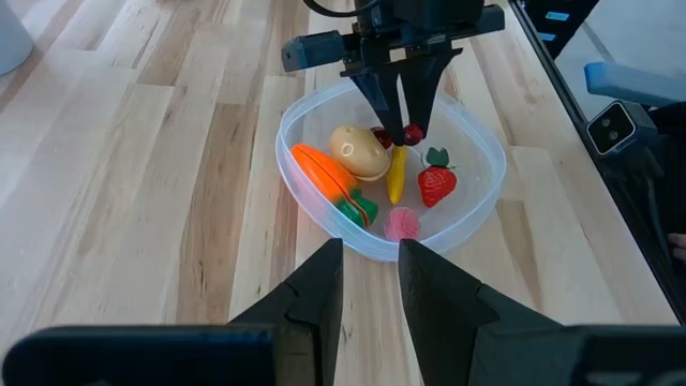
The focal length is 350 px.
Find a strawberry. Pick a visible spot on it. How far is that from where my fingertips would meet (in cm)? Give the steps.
Where the fingertips would meet: at (378, 257), depth ≈ 11.0 cm
Strawberry: at (436, 180), depth ≈ 30.1 cm
Forward = object depth - fingertip depth = 30.1 - 11.0 = 19.1 cm
Right of the fingertips ≈ 6.9 cm
Down from the fingertips ≈ -3.3 cm
Distance = √(forward² + right² + down²) = √(19.1² + 6.9² + (-3.3)²) = 20.6 cm
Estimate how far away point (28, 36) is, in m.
0.355
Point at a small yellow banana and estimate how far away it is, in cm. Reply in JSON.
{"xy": [397, 173], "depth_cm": 31.3}
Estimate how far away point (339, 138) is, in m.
0.291
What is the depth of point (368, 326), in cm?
25.2
